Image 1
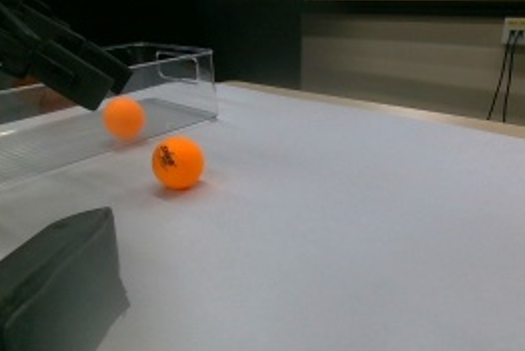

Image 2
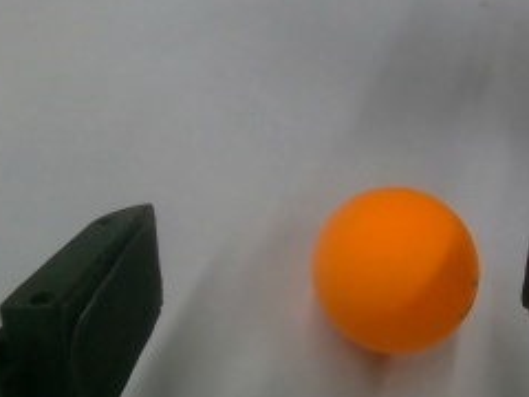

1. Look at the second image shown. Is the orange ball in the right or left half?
right
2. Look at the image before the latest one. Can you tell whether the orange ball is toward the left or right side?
left
